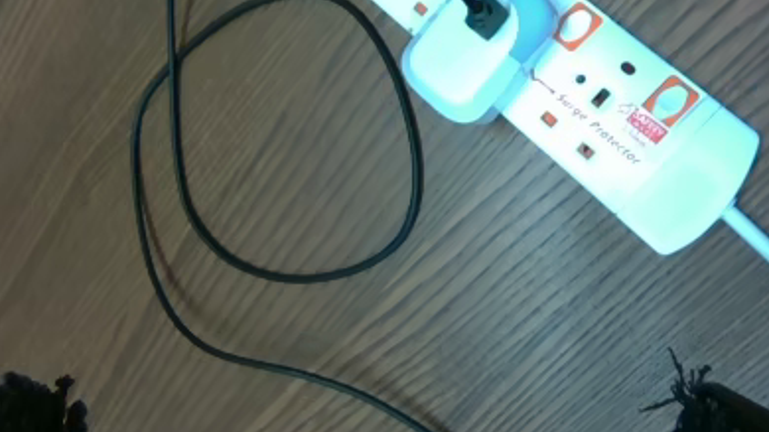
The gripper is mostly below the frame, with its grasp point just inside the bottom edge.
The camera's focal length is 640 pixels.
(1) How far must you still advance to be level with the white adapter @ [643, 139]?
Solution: About 19.1 centimeters.
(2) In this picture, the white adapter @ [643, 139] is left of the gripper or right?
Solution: Hmm, right.
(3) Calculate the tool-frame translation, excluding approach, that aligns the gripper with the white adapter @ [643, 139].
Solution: Move the gripper 11.7 centimeters to the right and 2.9 centimeters down.
